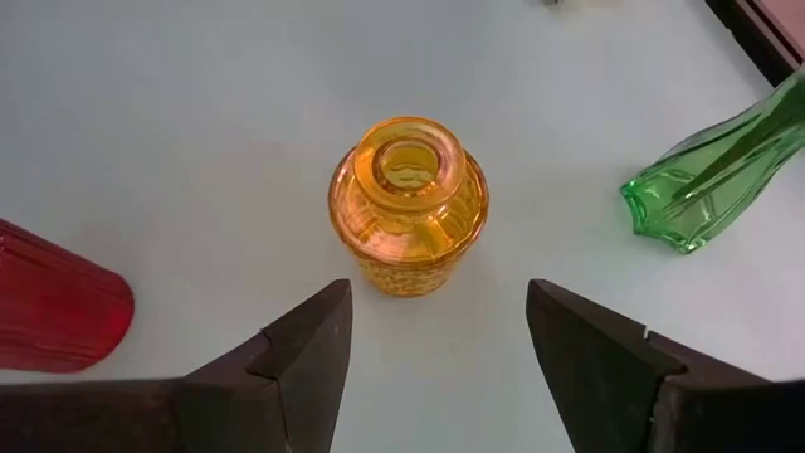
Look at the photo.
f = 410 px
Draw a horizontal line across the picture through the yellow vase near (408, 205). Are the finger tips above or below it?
below

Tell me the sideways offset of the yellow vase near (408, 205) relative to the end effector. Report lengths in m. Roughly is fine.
left: 0.01m

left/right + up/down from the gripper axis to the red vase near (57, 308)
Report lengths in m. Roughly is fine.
left: 0.17m, then down: 0.05m

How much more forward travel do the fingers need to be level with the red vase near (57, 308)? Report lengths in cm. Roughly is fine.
6cm

